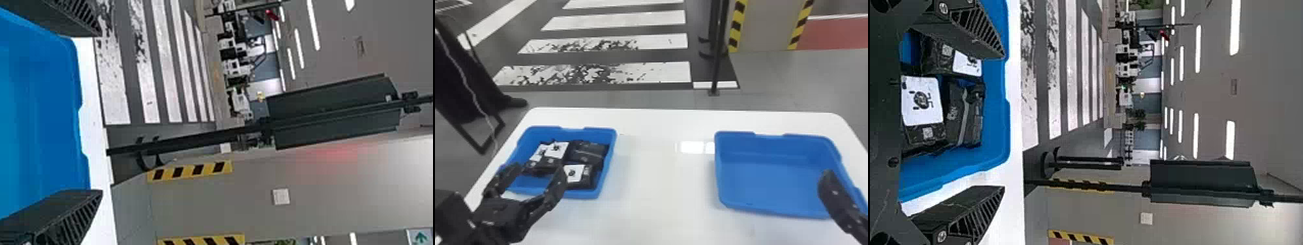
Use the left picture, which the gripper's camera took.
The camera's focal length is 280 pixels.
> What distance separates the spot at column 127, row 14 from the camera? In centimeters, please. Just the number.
269.6
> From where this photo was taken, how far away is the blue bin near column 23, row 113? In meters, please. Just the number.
0.431
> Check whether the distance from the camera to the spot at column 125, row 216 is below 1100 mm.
No.
